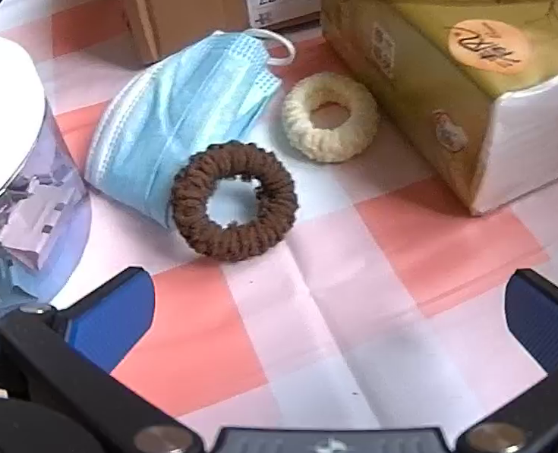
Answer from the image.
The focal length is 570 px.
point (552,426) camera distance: 2.4 inches
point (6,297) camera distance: 7.5 inches
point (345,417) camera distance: 6.6 inches
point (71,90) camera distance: 11.1 inches
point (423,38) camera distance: 7.5 inches
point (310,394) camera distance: 6.8 inches
